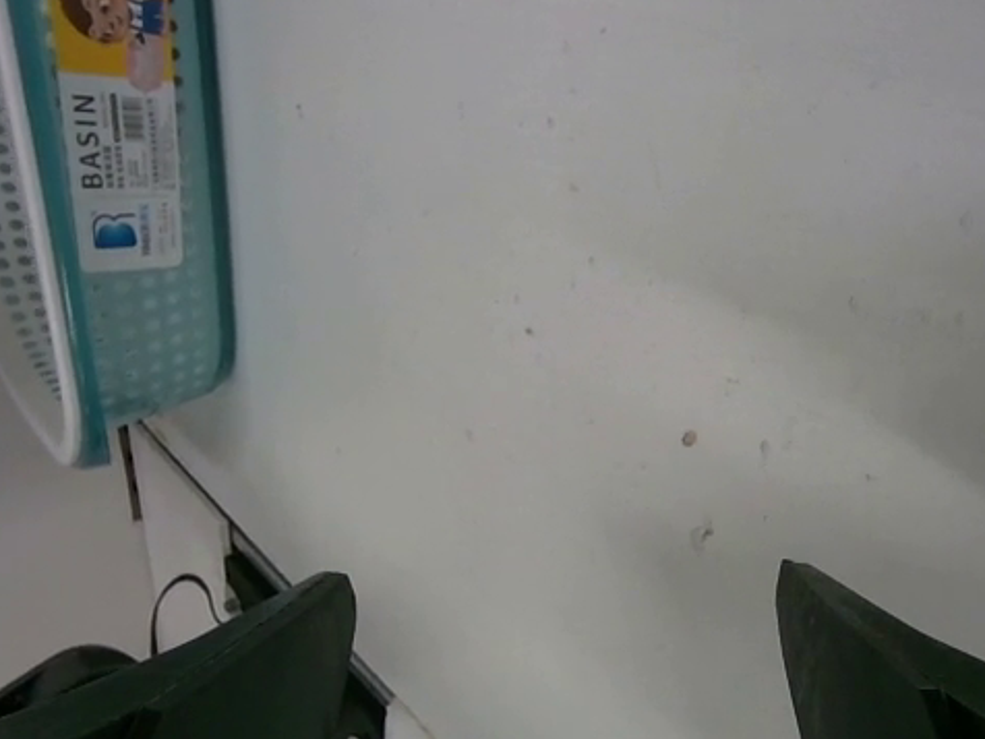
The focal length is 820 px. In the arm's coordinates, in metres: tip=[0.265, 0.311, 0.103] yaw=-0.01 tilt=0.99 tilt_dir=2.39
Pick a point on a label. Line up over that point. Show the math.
Label: at (108, 23)
Going straight down, the gripper lands at: (800, 502)
Offset right in the image ≈ -0.299 m
Offset up in the image ≈ 0.152 m
Image right, in the arm's axes = (cos(yaw), sin(yaw)) = (cos(-0.01), sin(-0.01)) = (1.000, -0.010)
Image up, in the arm's axes = (-sin(yaw), cos(yaw)) = (0.010, 1.000)
Move = offset right × image right + offset up × image up = -0.299 × (1.000, -0.010) + 0.152 × (0.010, 1.000) = (-0.297, 0.155) m
Goal = tip + move = (0.265, 0.311) + (-0.297, 0.155) = (-0.032, 0.466) m
Length of the move = √((-0.297)² + 0.155²) = 0.335 m
Lined up before the move (within 0.02 m)? 0.335 ≥ 0.02, so no
